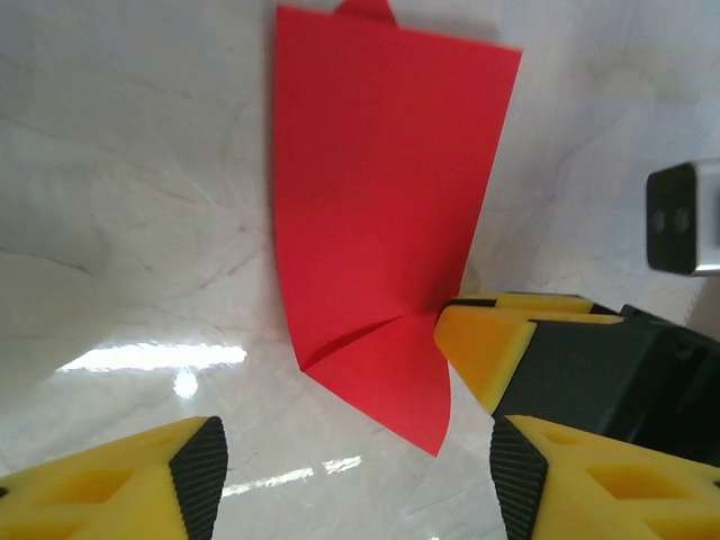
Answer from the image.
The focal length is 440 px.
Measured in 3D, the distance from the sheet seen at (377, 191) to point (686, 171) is 0.119 meters.
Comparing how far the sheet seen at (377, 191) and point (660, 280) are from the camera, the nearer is the sheet seen at (377, 191).
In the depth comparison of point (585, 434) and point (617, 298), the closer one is point (585, 434).
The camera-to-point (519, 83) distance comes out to 0.177 meters.
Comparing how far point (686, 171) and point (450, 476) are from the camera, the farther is point (450, 476).
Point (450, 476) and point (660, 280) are 0.317 meters apart.
